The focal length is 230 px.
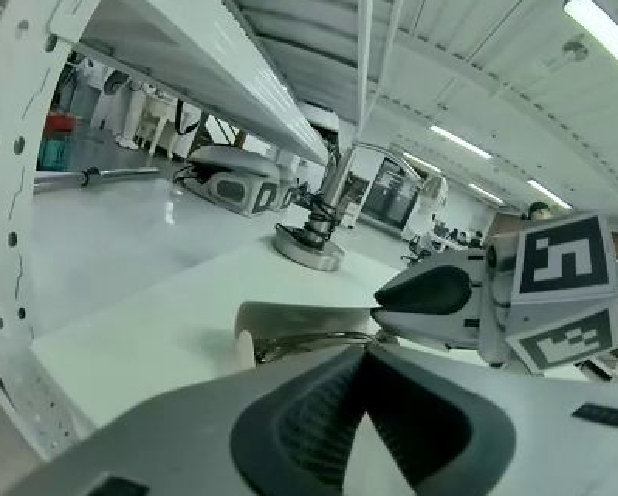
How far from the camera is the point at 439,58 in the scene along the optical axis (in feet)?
5.995

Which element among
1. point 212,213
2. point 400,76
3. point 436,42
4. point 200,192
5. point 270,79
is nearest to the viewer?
point 270,79

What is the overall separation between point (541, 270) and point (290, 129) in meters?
0.496

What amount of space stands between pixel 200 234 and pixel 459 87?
342.0 centimetres

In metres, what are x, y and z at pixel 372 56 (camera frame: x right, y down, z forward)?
(0.375, -1.296, 1.239)

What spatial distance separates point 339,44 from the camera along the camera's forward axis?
716mm

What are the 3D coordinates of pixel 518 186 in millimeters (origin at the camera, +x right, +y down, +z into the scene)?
(3786, -1078, 3115)

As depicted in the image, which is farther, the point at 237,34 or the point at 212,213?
the point at 212,213

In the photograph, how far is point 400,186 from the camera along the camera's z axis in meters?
3.762

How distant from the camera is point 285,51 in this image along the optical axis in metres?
0.940

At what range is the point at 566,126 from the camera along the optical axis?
156.8 cm

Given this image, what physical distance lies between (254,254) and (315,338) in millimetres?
229

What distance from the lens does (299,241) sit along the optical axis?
1.485 feet

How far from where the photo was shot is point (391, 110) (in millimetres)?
3372

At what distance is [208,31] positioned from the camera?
0.162m

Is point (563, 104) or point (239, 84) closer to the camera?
point (239, 84)

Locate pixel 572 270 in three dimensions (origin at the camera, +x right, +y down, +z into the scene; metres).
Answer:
(0.137, 0.016, 0.077)

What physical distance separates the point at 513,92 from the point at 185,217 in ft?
10.940

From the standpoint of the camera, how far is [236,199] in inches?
35.60

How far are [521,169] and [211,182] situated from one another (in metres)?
5.076

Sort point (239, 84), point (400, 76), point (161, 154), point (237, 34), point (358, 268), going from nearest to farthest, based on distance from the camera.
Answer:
point (237, 34) < point (239, 84) < point (358, 268) < point (400, 76) < point (161, 154)

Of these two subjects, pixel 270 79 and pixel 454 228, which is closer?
pixel 270 79

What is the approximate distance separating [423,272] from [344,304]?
0.166 meters
